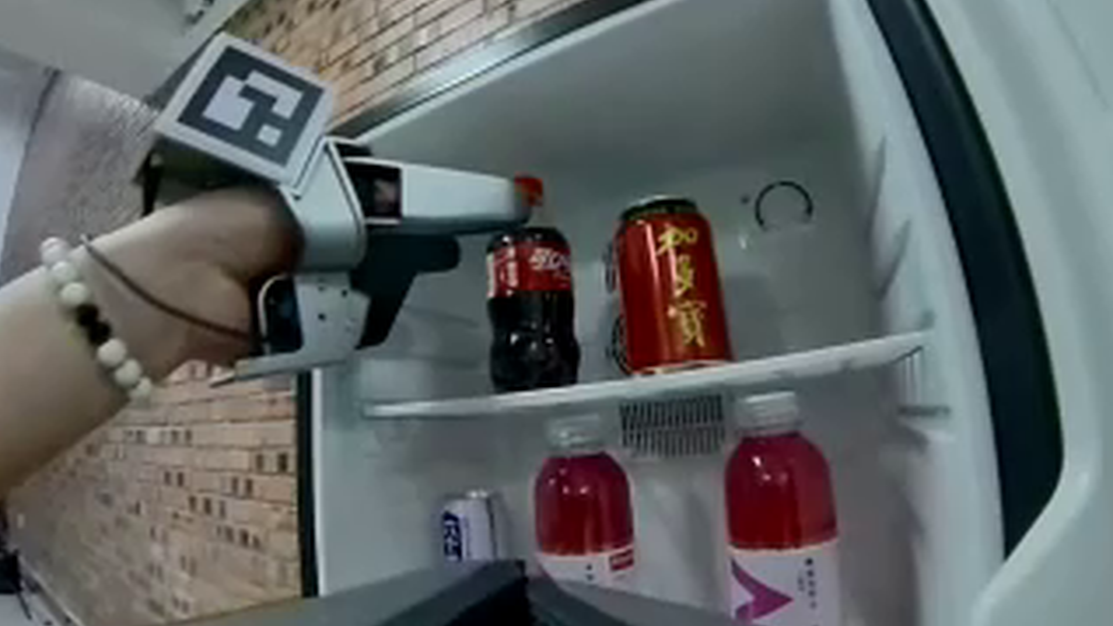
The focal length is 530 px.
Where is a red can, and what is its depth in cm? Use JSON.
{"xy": [663, 253], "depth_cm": 31.9}
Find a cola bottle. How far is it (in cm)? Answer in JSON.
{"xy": [530, 264], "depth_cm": 33.8}
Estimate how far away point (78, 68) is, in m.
1.70
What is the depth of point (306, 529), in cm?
33.7
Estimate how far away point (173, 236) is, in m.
0.20
